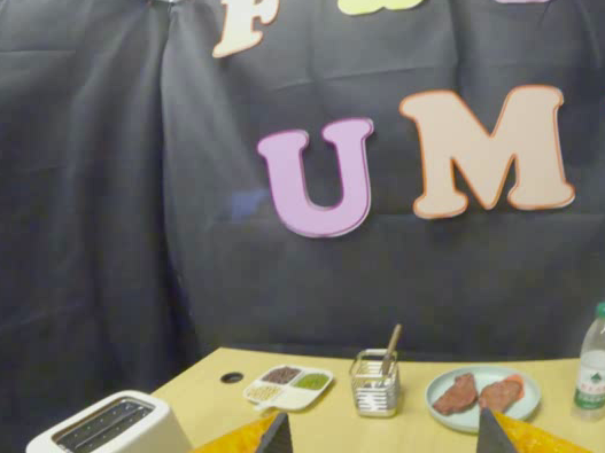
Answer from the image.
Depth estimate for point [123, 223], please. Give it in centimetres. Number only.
97.5
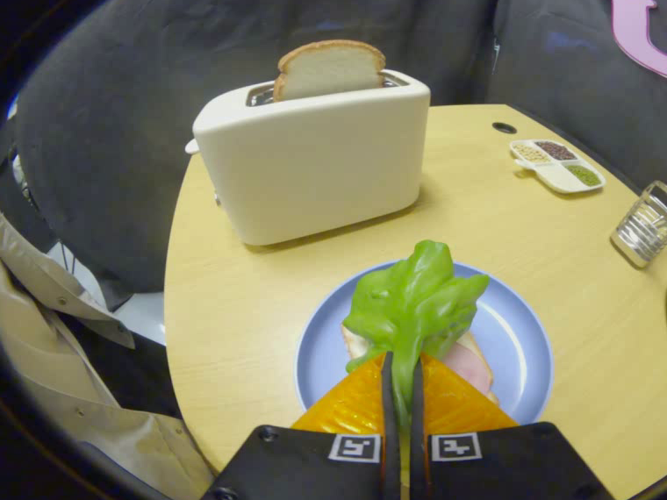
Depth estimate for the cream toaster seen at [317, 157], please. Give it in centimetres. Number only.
24.1
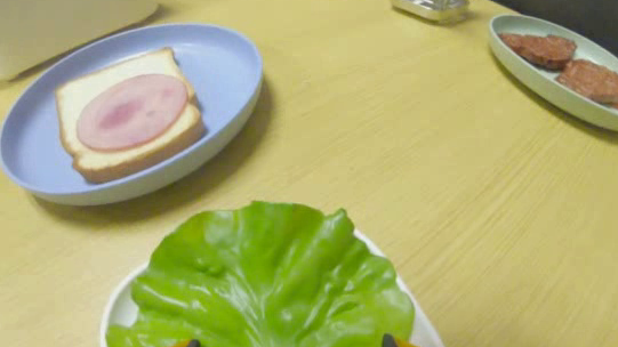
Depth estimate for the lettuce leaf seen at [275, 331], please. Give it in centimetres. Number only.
13.1
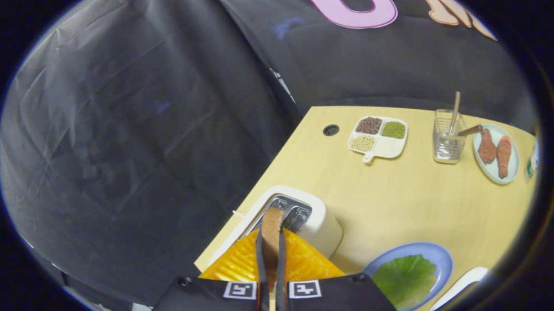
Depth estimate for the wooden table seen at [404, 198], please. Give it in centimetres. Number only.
31.5
